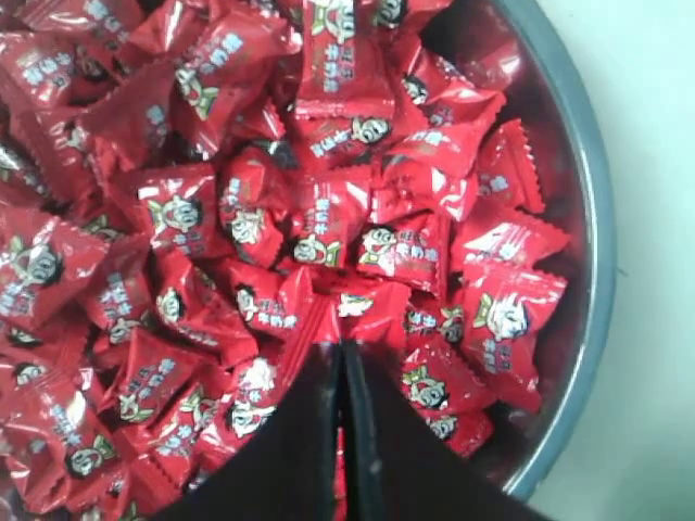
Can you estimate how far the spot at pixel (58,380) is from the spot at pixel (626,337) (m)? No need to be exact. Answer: ~0.19 m
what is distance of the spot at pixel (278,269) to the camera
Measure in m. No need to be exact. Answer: ~0.18 m
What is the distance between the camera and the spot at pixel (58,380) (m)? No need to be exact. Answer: ~0.17 m
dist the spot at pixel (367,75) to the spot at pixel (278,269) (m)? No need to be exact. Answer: ~0.07 m
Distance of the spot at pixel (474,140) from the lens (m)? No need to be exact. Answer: ~0.15 m
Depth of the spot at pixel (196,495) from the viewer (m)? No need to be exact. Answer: ~0.06 m
